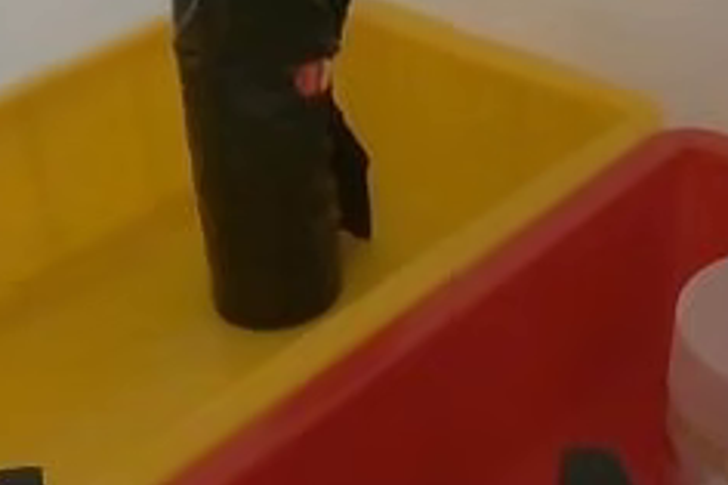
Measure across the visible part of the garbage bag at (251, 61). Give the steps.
Real size ~ 4.4 cm
Opposite edges: (177, 67), (337, 55)
Size in pixels = sqrt((337 - 177)**2 + (67 - 55)**2) = 160 px
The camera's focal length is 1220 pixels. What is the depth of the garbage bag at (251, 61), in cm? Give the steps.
Distance = focal length * real size / size in pixels = 1220 * 4.4 / 160 = 33.5 cm
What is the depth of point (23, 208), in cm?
40.6
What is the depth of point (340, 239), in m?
0.41
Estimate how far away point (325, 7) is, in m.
0.33
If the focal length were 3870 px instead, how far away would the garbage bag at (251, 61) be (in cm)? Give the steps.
Distance = focal length * real size / size in pixels = 3870 * 4.4 / 160 = 106.4 cm
